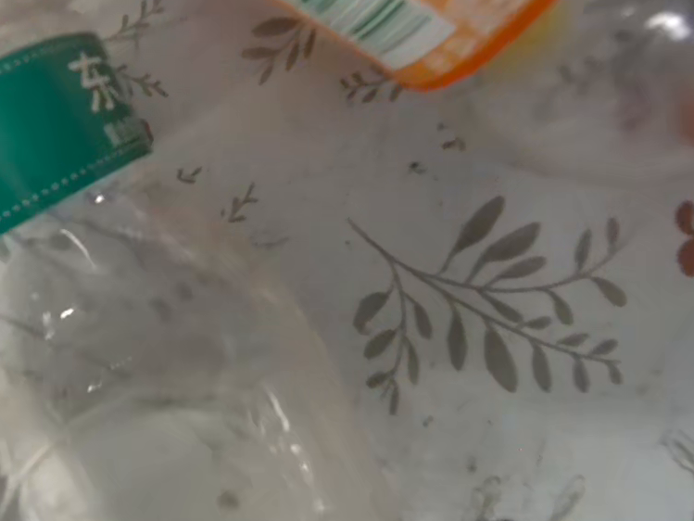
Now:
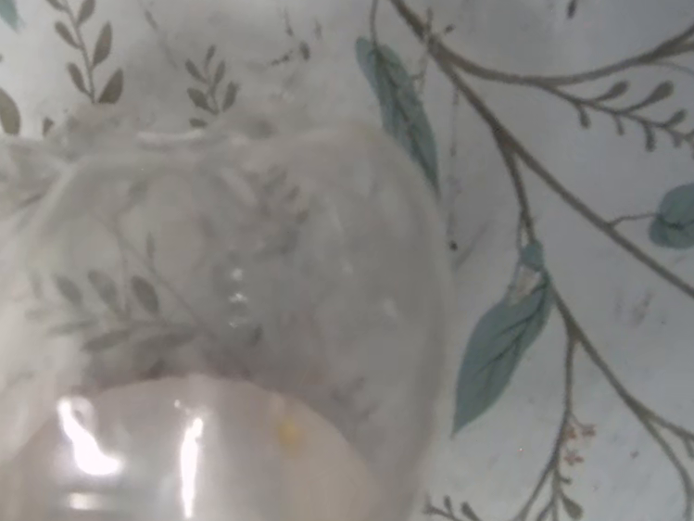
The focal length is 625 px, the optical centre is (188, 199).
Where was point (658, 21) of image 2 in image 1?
out of view
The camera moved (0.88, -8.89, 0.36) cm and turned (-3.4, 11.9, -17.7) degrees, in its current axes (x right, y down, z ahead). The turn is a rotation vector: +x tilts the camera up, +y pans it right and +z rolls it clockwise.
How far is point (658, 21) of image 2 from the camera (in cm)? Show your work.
Same point in image 1: out of view, so can't triangulate
Depth by eye ~ 12.2 cm
